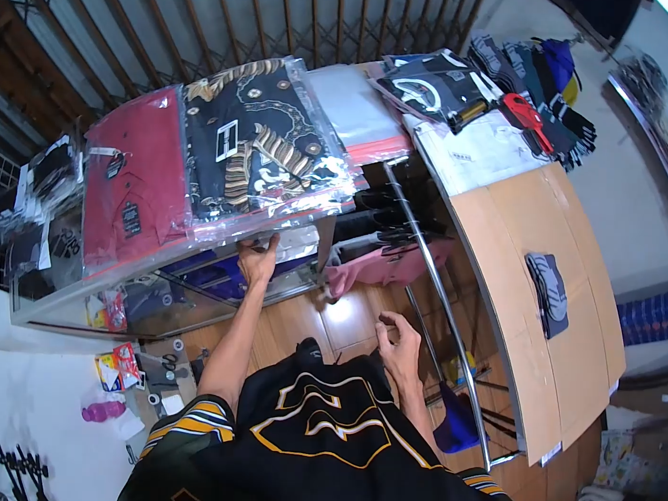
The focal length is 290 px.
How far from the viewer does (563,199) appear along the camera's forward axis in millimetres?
671

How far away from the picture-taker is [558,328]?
541 mm

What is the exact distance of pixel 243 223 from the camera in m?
0.48

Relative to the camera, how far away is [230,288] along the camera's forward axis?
1035mm

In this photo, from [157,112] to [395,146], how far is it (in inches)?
24.14

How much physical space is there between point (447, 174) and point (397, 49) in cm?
148.2

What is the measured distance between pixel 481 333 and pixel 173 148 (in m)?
1.72

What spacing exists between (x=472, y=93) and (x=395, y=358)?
2.577 feet

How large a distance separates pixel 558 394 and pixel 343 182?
2.440 ft

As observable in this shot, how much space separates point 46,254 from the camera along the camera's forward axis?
0.45 metres

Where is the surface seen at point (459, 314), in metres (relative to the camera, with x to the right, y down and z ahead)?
(0.730, 0.362, 1.541)

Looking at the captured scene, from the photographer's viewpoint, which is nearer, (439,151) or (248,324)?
(248,324)

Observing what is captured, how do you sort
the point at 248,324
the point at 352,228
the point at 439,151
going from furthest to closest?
the point at 352,228 → the point at 439,151 → the point at 248,324

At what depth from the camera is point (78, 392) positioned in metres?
0.73

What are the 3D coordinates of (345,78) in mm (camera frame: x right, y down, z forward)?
(52, -592, 879)

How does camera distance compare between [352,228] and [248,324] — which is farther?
[352,228]

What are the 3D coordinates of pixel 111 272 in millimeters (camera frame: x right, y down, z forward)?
(-403, 42, 417)

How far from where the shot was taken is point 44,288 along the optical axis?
665mm

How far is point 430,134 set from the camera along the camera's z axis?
0.69 meters

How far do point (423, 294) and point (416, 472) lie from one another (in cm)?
136.0

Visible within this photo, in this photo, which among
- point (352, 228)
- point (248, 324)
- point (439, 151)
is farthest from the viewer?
point (352, 228)

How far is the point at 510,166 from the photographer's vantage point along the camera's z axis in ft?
2.27
